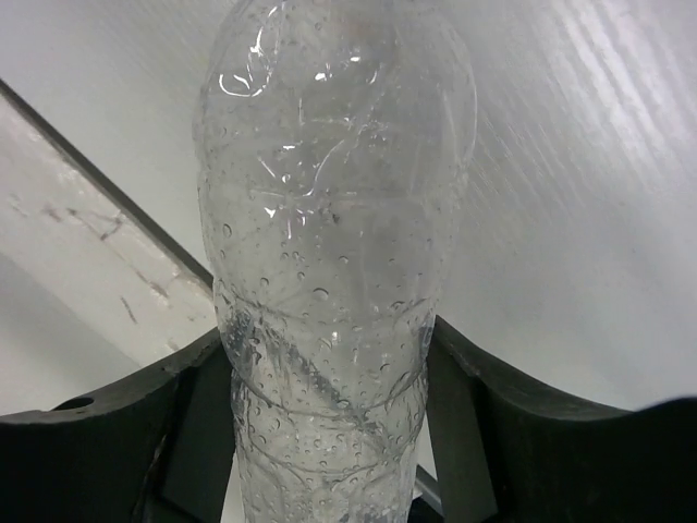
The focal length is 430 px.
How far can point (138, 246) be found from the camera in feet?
0.67

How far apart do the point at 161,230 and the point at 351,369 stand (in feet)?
0.42

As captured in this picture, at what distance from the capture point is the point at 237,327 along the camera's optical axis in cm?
12.5

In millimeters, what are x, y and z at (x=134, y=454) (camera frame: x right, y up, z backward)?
(-33, -29, -66)

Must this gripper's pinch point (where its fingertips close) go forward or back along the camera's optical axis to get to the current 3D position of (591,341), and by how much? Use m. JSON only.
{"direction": "forward", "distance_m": 0.034}

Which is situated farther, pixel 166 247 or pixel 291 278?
pixel 166 247

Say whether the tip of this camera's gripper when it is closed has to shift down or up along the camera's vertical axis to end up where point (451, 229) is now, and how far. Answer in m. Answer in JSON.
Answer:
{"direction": "up", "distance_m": 0.032}

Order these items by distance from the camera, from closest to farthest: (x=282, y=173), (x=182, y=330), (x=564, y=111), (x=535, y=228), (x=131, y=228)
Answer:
(x=282, y=173)
(x=564, y=111)
(x=535, y=228)
(x=131, y=228)
(x=182, y=330)

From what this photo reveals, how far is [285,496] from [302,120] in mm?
112

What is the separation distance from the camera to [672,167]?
5.41 inches

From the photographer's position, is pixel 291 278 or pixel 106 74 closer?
pixel 291 278

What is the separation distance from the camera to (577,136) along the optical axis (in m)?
0.14

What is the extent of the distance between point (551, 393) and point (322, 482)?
0.266 ft

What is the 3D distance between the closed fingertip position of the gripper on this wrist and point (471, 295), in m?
0.07

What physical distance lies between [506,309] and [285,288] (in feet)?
0.35

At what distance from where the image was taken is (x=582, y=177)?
145mm

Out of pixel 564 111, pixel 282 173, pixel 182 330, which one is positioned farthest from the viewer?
pixel 182 330

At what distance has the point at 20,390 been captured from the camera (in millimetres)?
332

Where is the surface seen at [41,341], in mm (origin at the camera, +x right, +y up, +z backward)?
(-207, -51, -285)

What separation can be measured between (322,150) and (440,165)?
0.143 ft

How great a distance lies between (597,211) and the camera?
0.15m

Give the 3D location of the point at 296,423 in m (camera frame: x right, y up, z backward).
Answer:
(-0.015, -0.045, -0.122)

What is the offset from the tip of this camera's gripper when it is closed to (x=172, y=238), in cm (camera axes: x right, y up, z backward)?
(-7.8, 3.2, -5.1)

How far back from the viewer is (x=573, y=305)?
0.571 ft

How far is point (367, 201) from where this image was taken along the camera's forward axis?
0.12m

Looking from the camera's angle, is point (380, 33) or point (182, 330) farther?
point (182, 330)

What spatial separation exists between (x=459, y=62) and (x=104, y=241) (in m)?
0.18
